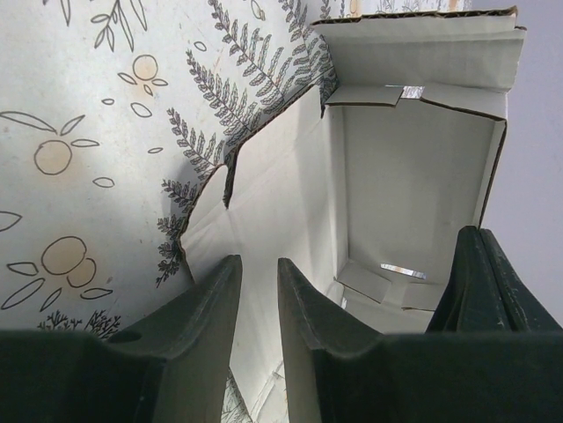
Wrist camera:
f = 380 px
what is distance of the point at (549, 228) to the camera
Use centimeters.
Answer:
It's about 62.3 cm away.
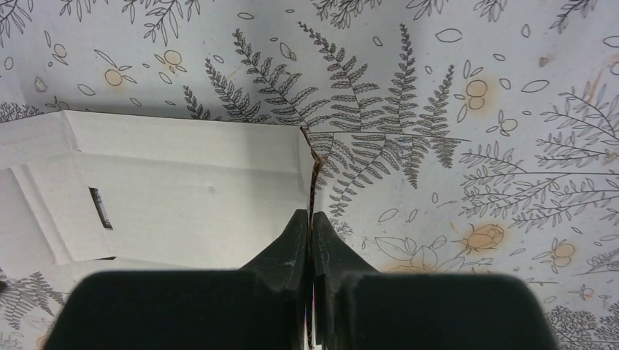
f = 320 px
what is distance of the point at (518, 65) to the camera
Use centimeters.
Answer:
It's about 13.4 cm away.
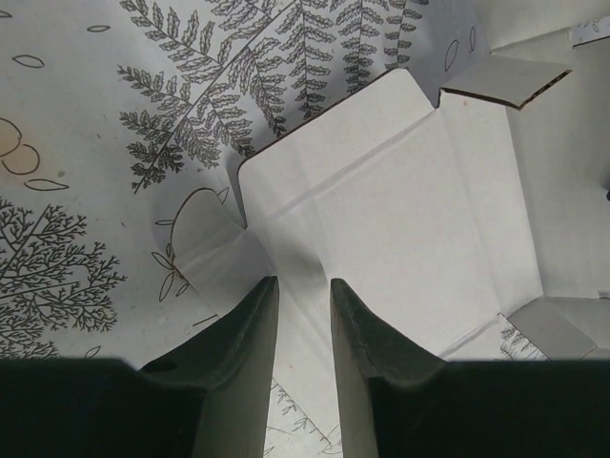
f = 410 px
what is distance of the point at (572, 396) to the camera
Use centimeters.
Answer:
It's about 3.2 cm away.
